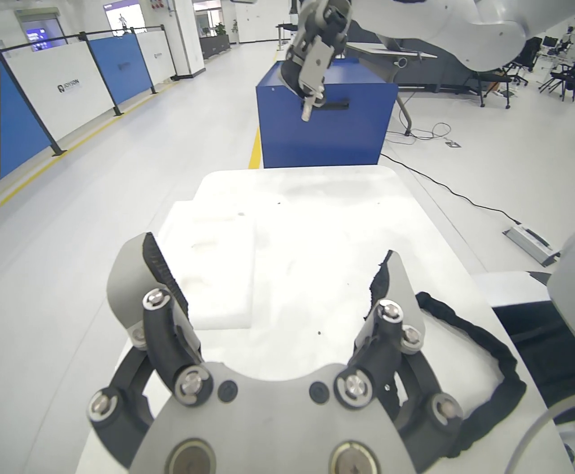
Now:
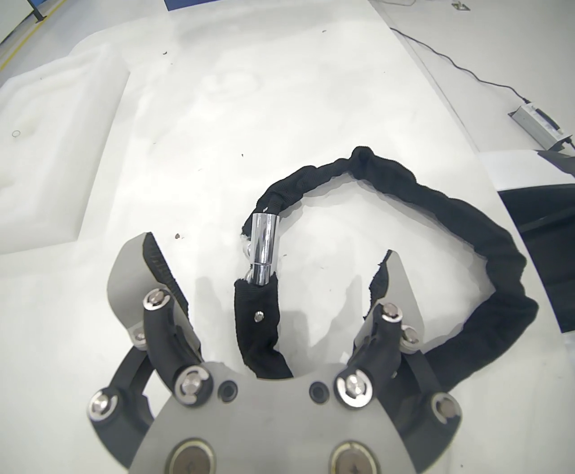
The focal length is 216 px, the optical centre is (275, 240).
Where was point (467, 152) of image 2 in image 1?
[478, 296]
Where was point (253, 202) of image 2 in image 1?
[361, 316]
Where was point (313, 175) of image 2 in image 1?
hidden
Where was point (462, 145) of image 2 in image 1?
[474, 291]
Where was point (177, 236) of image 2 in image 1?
[319, 333]
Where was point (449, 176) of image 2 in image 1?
[470, 310]
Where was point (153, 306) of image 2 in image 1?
on the gripper
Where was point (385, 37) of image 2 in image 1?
[417, 211]
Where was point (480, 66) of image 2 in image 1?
[474, 193]
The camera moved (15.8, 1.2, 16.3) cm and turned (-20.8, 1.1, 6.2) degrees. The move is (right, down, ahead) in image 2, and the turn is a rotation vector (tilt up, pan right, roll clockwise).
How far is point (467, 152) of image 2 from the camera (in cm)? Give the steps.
In image 1: (478, 296)
Lens distortion: too large to triangulate
Estimated depth ≈ 20.0 cm
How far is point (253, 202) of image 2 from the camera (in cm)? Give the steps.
In image 1: (361, 316)
Lens distortion: small
Without the rotation = (361, 316) rotated by (20.8, -1.1, -6.2) degrees = (355, 226)
Shift in x = 355 - 253 = 102 px
Pixels from centre = 355 - 275 = 80 px
Depth = (focal length × move right - pixels from centre × move ahead) / shift = (216 × 15.8 - 80 × 16.3) / 102 = (3412.8 - 1304) / 102 = 2108.8 / 102 = 20.7 cm
